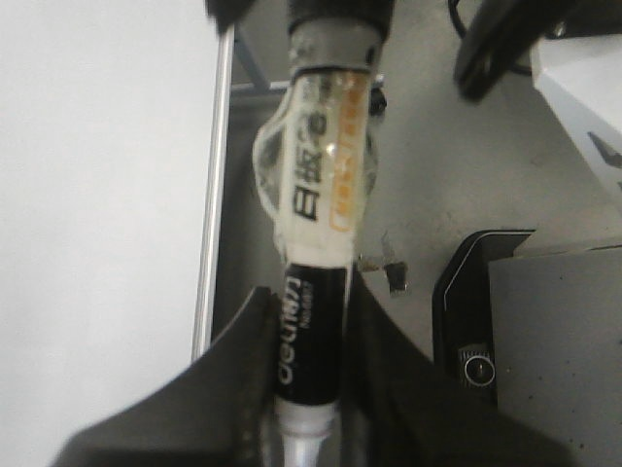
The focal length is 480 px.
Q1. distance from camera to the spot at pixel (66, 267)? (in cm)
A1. The camera is 33.7 centimeters from the spot at pixel (66, 267).

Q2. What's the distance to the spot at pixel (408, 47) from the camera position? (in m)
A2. Maybe 1.244 meters.

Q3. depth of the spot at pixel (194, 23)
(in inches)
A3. That's 18.1 inches.

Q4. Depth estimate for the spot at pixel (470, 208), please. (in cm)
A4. 109.3 centimeters.

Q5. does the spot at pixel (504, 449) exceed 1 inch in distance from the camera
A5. Yes

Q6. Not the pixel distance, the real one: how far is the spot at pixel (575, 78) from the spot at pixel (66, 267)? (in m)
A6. Estimated: 0.390 meters.

